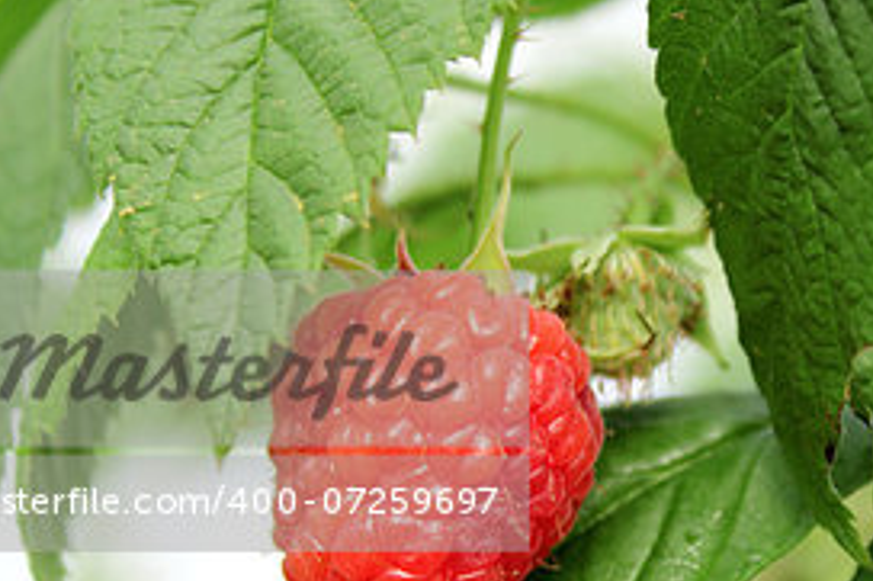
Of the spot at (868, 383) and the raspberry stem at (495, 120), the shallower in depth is the spot at (868, 383).
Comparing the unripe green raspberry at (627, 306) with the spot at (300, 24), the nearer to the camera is the spot at (300, 24).
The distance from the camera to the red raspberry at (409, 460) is 148 mm.
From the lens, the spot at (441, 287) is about 149 mm away.
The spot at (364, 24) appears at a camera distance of 136 mm.
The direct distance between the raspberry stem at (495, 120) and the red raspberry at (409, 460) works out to 22 mm.
